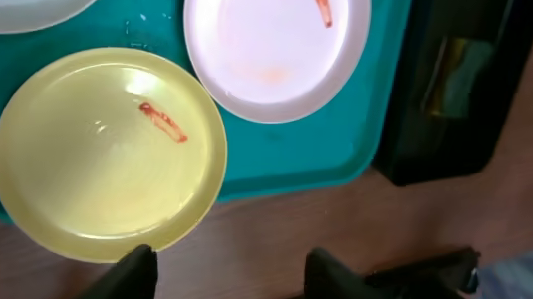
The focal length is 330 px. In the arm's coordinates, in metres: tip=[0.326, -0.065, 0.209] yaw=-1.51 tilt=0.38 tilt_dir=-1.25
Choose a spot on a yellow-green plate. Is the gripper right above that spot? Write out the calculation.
Yellow-green plate: at (110, 155)
Going straight down, the gripper lands at: (141, 102)
Gap right in the image ≈ -0.031 m
Gap up in the image ≈ -0.045 m
Image right, in the arm's axes = (cos(yaw), sin(yaw)) = (cos(-1.51), sin(-1.51)) = (0.061, -0.998)
Image up, in the arm's axes = (-sin(yaw), cos(yaw)) = (0.998, 0.061)
Move = gap right × image right + gap up × image up = -0.031 × (0.061, -0.998) + (-0.045) × (0.998, 0.061) = (-0.047, 0.028) m
Target = tip + move = (0.326, -0.065) + (-0.047, 0.028) = (0.279, -0.037) m
Distance to move = √((-0.047)² + 0.028²) = 0.055 m
Lined up (within 0.02 m)? 0.055 ≥ 0.02, so no
